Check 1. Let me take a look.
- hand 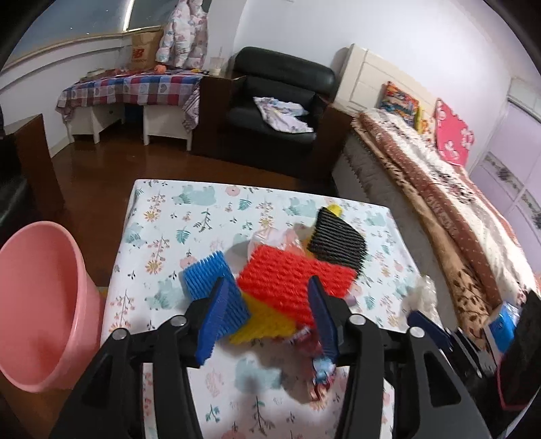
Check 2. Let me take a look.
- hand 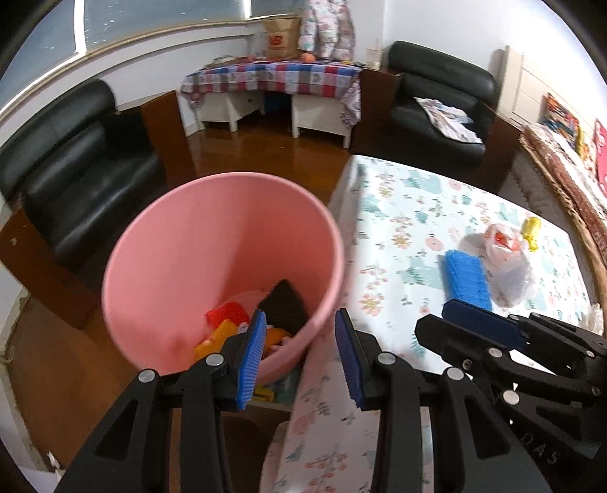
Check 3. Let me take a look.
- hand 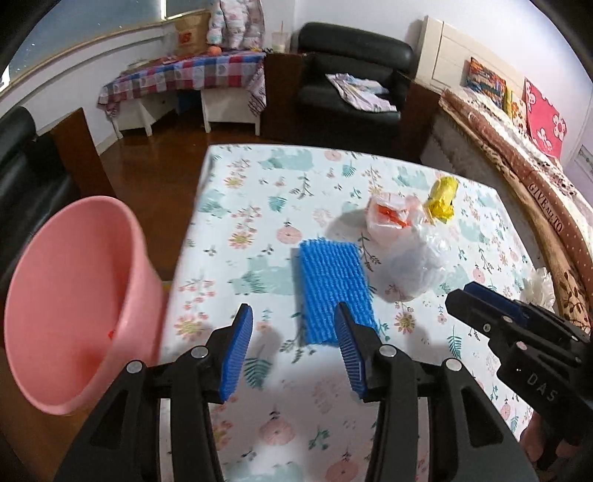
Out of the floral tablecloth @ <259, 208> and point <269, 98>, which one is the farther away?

Point <269, 98>

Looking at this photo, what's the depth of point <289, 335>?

About 16.2 cm

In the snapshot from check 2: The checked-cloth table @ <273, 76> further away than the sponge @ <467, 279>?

Yes

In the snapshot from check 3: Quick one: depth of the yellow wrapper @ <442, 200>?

About 24.6 cm

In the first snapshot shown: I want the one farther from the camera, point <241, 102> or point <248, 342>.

Point <241, 102>

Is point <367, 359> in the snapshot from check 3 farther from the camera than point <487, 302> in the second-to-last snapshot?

No

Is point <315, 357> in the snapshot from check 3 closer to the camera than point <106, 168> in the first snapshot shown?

Yes

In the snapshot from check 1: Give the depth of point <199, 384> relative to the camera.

About 15.1 cm

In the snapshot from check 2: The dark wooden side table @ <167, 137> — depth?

About 73.3 cm

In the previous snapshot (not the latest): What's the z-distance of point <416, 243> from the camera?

About 24.2 cm

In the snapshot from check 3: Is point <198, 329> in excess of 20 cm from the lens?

No

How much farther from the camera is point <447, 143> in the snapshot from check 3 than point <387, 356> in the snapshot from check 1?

74.8 cm

